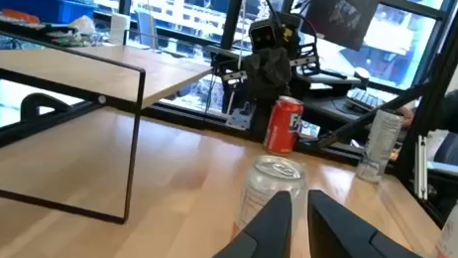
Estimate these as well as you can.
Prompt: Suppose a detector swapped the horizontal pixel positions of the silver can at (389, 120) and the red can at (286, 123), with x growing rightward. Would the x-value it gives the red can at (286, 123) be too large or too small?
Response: Too large.

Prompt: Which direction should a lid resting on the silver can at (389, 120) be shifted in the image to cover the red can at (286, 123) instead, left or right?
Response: Left.

